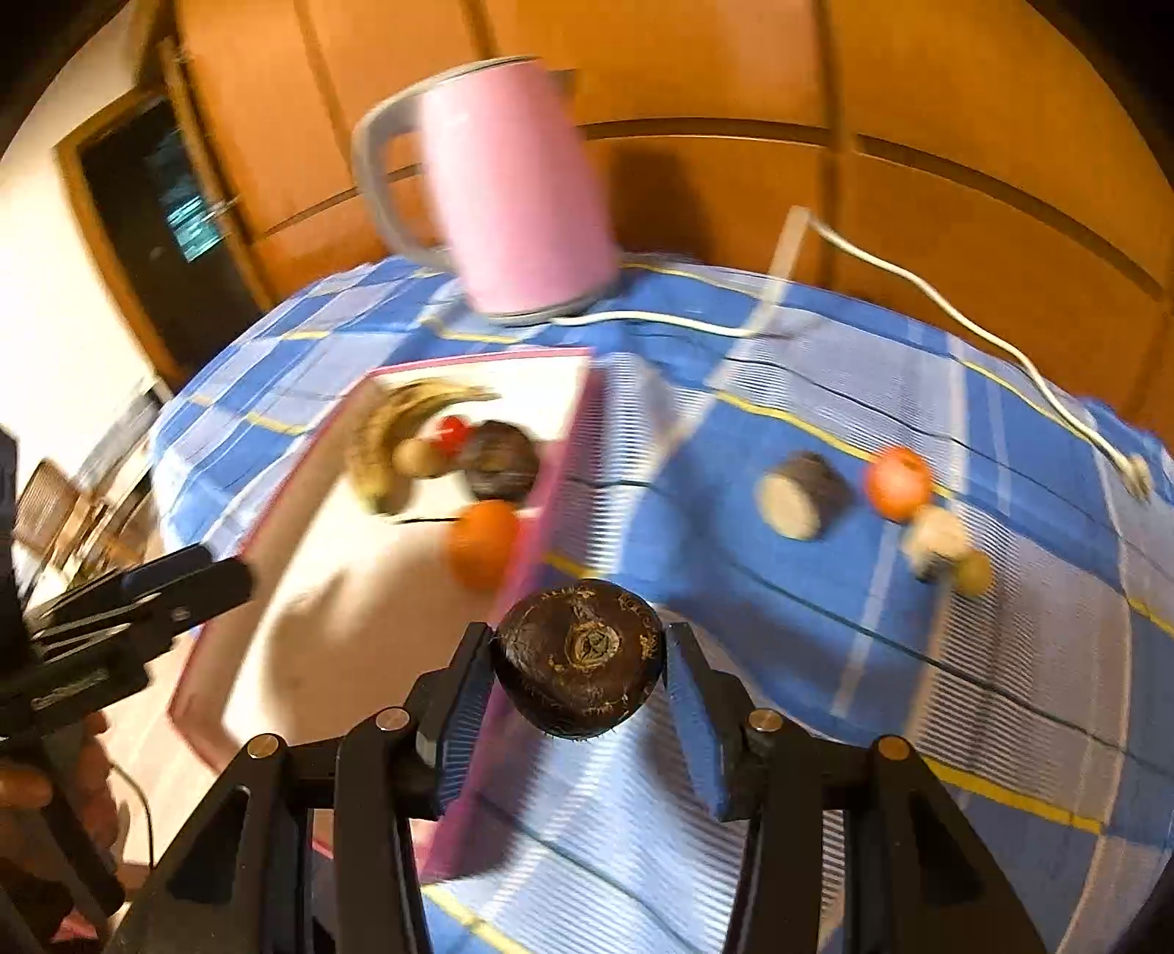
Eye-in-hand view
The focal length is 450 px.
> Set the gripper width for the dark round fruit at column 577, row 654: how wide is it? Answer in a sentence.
The dark round fruit at column 577, row 654 is roughly 4.2 centimetres across.
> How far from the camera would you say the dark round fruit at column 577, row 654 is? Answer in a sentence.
The dark round fruit at column 577, row 654 lies at roughly 10.3 centimetres from the camera.
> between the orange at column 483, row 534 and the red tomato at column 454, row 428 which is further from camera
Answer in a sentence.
Comparing the red tomato at column 454, row 428 and the orange at column 483, row 534, the more distant object is the red tomato.
